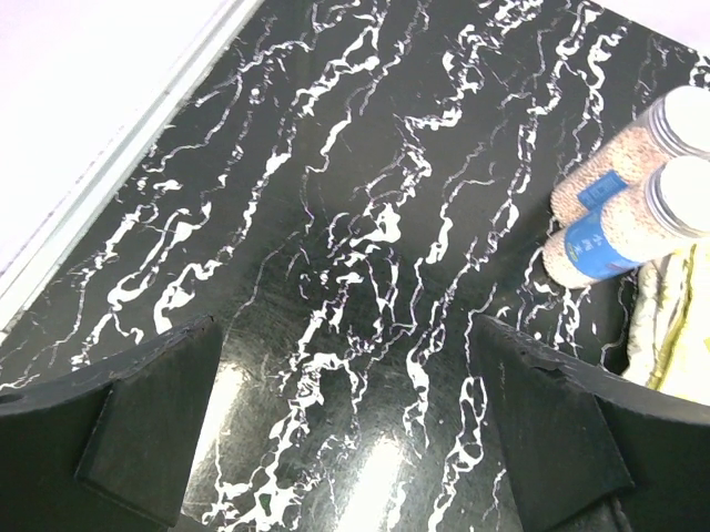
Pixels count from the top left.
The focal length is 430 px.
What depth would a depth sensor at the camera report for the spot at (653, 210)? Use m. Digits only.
0.292
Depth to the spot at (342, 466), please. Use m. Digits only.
0.348
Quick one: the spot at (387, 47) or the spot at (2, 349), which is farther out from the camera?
spot at (387, 47)
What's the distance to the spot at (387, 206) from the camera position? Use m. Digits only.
0.421
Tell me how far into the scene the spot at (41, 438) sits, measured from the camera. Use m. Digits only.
0.062
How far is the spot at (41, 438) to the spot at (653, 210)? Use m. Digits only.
0.345
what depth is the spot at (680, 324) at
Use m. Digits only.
0.375
